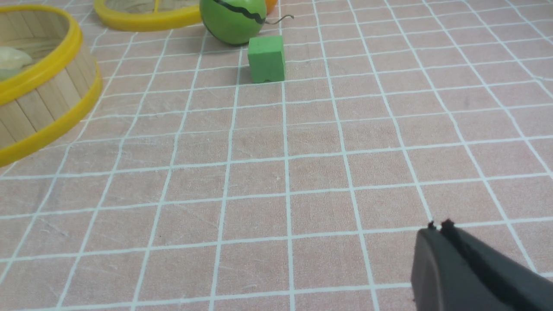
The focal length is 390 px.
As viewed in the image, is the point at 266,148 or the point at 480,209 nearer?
the point at 480,209

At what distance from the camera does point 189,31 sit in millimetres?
522

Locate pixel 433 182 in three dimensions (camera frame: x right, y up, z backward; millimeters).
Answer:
(113, -15, -299)

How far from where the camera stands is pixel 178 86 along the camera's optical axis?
426mm

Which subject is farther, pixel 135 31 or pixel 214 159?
pixel 135 31

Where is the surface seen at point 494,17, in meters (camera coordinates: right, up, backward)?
(0.256, 0.177, -0.482)

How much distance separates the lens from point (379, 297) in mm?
238

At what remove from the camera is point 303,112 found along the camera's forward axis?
1.231 ft

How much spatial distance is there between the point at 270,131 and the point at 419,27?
9.92 inches

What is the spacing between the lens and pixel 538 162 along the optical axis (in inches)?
11.98

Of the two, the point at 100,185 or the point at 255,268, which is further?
the point at 100,185

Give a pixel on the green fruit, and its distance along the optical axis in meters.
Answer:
[233,19], 0.438 meters

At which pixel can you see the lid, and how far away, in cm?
[142, 19], 52.6 cm

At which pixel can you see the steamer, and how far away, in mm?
(41, 103), 354 mm

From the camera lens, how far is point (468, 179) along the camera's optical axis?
29.8 cm

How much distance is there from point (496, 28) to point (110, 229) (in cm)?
46.4

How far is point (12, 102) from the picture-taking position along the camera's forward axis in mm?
333

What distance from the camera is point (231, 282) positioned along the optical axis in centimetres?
25.3

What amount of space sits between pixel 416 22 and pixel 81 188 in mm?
417

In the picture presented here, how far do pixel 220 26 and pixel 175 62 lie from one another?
69mm
